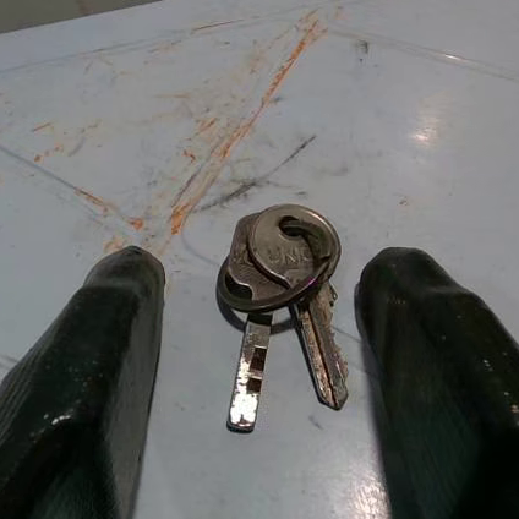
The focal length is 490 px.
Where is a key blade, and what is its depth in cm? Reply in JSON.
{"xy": [242, 416], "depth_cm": 9.2}
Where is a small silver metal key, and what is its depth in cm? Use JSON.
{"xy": [280, 253], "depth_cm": 10.9}
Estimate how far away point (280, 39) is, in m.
0.172
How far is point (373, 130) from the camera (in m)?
0.139
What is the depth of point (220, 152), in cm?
14.0
